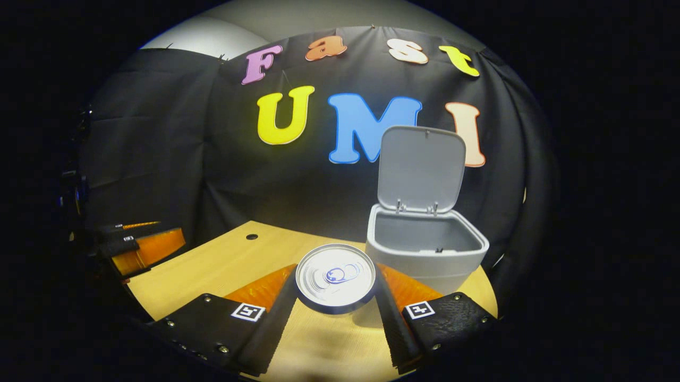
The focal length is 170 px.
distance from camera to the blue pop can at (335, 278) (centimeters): 11.8
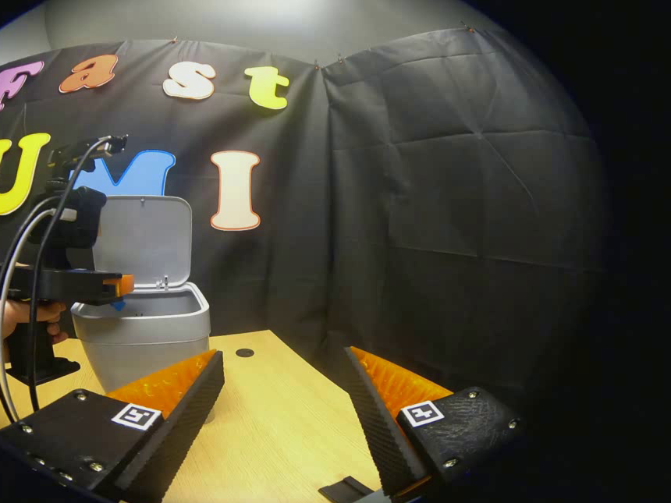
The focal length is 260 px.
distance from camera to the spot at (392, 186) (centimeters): 79.8
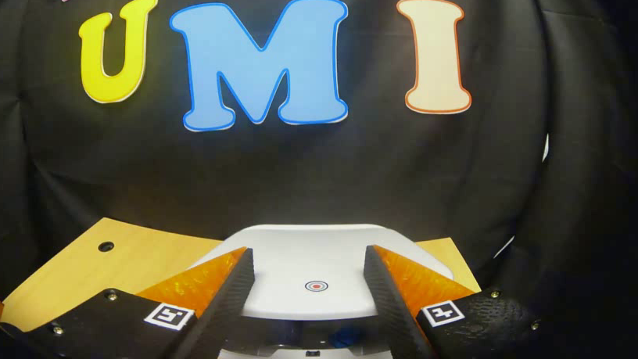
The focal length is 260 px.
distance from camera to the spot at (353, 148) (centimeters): 50.3
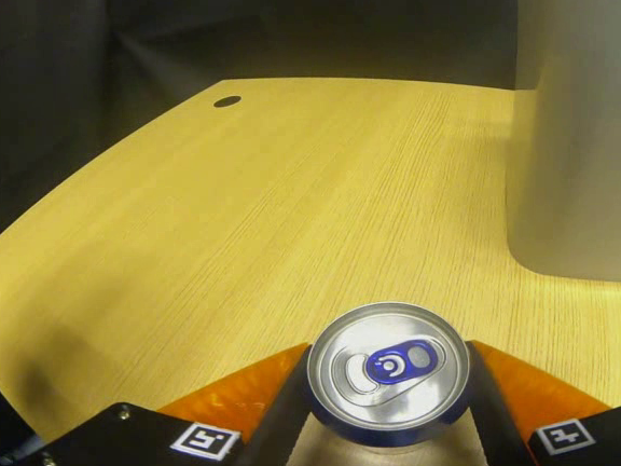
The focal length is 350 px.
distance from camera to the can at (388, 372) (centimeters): 11.9
